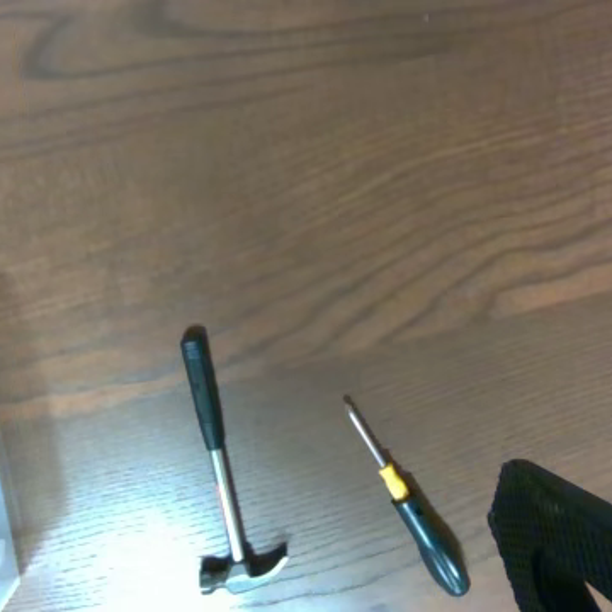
**Question:** Which side of the screwdriver seen at (436, 546) would you tap to send it away from the middle of the picture, left or right?
**Answer:** left

**Question:** For someone facing the camera, would it be right to tell them the metal rod seen at (223, 478) is on their right compared to the screwdriver seen at (436, 546)?
**Answer:** yes

